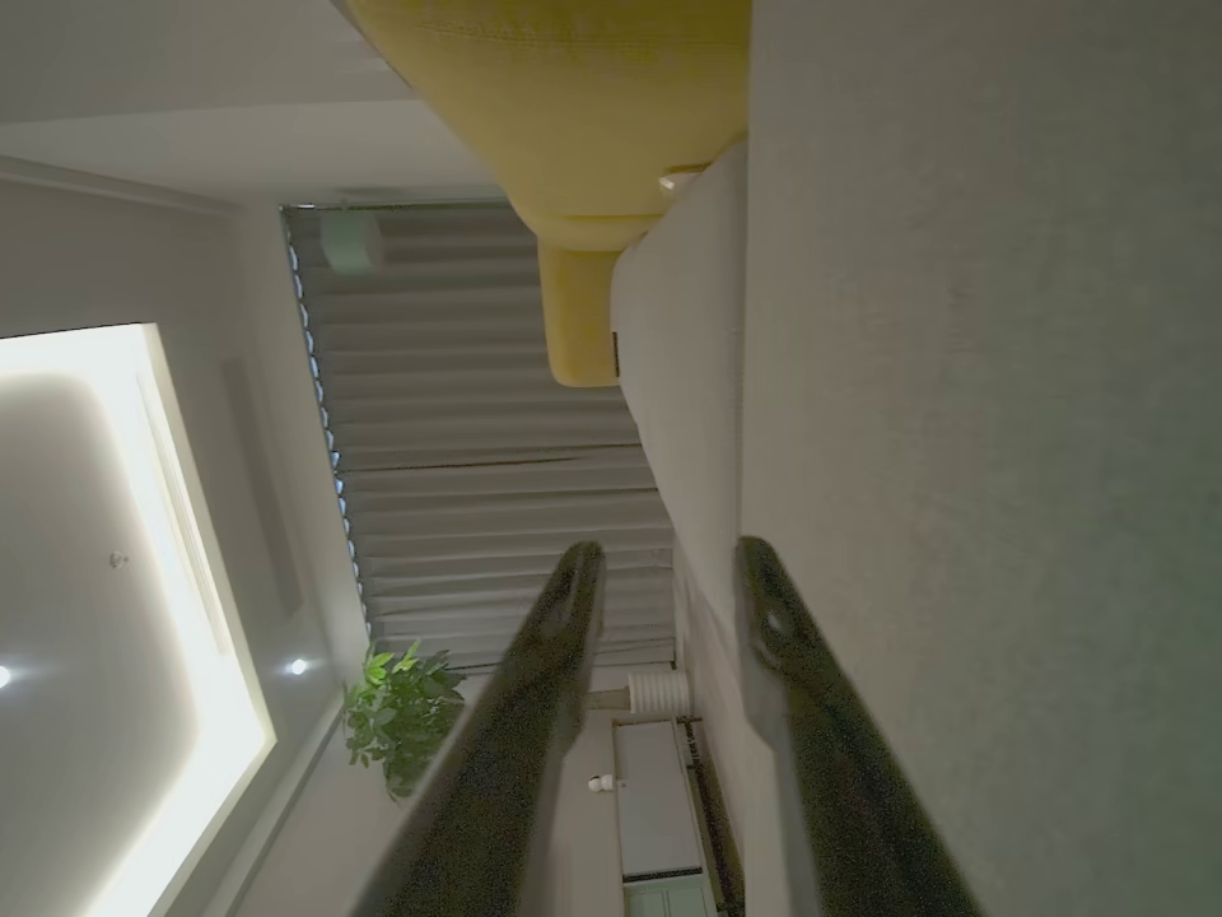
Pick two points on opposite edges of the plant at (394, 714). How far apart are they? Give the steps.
True size ≈ 71.5 cm
Endpoints: (363, 766), (430, 657)
Size in the image = √((430 - 363)² + (766 - 657)²) = 128 px
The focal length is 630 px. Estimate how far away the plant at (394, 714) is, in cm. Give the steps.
Depth = focal length · true size / size in the image = 630 · 71.5 / 128 = 351.9 cm
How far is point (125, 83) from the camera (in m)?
1.560
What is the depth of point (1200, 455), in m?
0.108
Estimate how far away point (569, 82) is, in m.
0.530
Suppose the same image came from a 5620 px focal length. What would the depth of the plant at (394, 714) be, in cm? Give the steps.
Depth = focal length · true size / size in the image = 5620 · 71.5 / 128 = 3139.3 cm
